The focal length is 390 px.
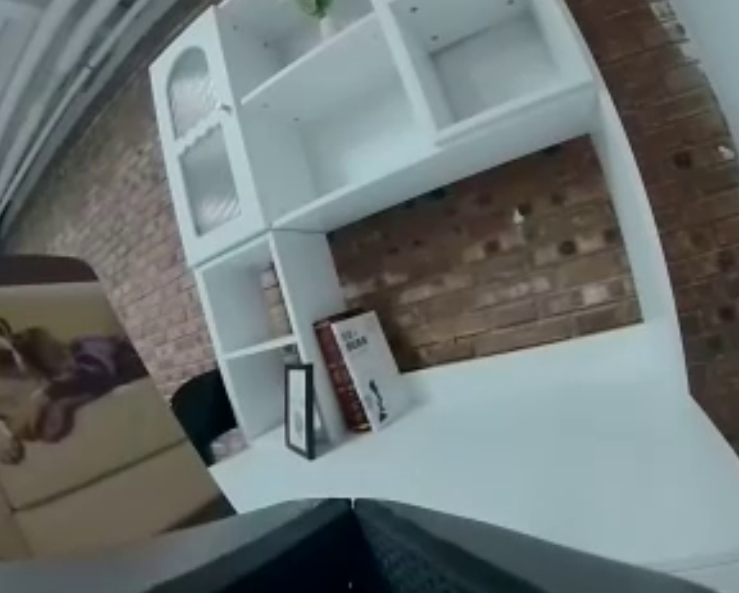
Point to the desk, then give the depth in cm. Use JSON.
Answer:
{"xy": [555, 435], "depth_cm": 56.8}

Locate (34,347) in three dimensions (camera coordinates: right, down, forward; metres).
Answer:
(-0.170, 0.025, 0.159)

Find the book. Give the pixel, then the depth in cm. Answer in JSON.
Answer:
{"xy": [365, 370], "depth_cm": 89.9}

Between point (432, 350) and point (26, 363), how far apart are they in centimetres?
96.4

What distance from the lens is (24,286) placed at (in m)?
0.171

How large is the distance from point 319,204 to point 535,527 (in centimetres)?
67.9

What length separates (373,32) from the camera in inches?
28.77

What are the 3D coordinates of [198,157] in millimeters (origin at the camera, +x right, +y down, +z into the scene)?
(-447, -370, 948)

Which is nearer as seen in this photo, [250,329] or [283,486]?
[283,486]

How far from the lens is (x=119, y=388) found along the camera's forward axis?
18.2 centimetres

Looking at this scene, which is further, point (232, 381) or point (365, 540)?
point (232, 381)

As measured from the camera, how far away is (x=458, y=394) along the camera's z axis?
3.094 feet

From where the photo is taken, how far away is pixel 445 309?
1020 mm

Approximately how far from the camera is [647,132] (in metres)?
0.751

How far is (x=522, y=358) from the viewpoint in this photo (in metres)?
0.874

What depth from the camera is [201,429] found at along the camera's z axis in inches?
36.08

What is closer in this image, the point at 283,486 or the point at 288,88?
the point at 283,486

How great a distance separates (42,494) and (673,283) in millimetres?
1060

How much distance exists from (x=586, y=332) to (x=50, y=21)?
7.362 feet
